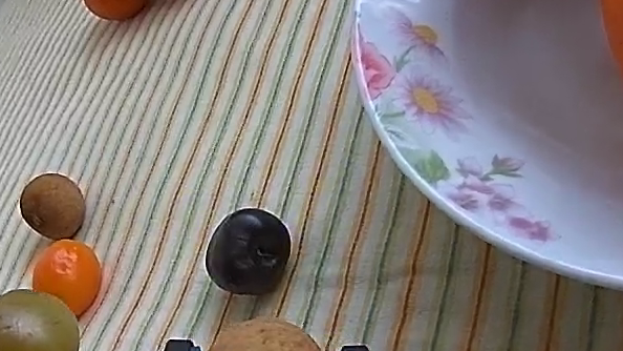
Question: Find the real distance, not the image one, between the dark fruit at pixel (251, 240) and the floral plate at pixel (490, 83).
Options: 4.0 cm | 7.5 cm
Answer: 7.5 cm

Question: The dark fruit at pixel (251, 240): how wide?
Options: 2.2 cm | 3.4 cm
Answer: 2.2 cm

Question: what is distance of the floral plate at pixel (490, 83) to the camera
Options: 15.7 cm | 33.2 cm
Answer: 15.7 cm

